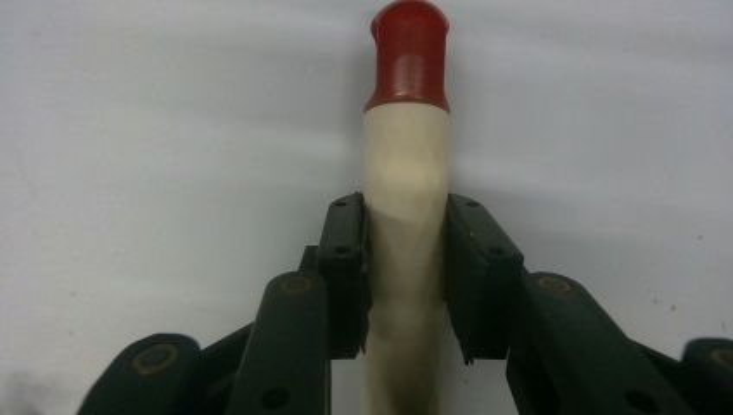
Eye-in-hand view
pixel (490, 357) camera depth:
7.9 cm
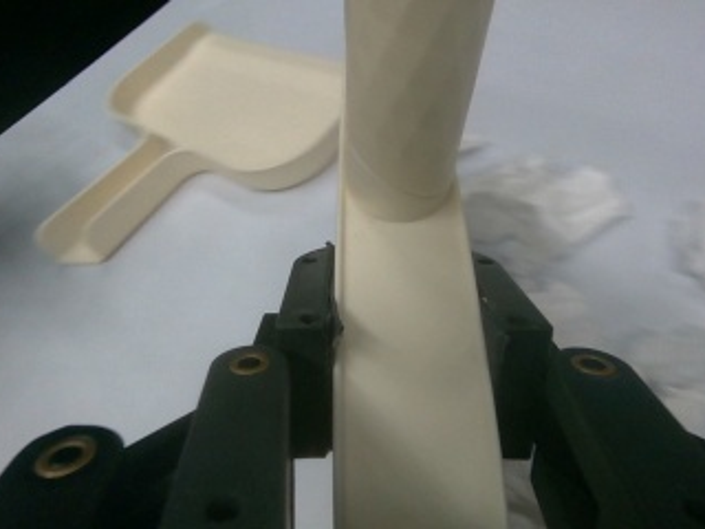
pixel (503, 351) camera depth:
7.8 cm
